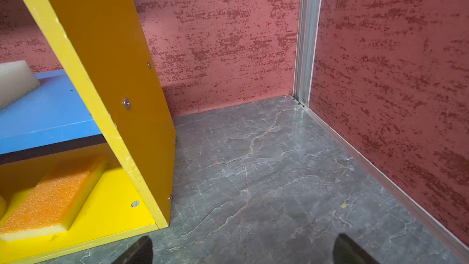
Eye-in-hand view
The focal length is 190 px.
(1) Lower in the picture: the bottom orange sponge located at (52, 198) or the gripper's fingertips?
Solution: the gripper's fingertips
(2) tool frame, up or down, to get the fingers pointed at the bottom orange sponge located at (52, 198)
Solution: down
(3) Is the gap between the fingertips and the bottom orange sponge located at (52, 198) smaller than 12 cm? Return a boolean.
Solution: false
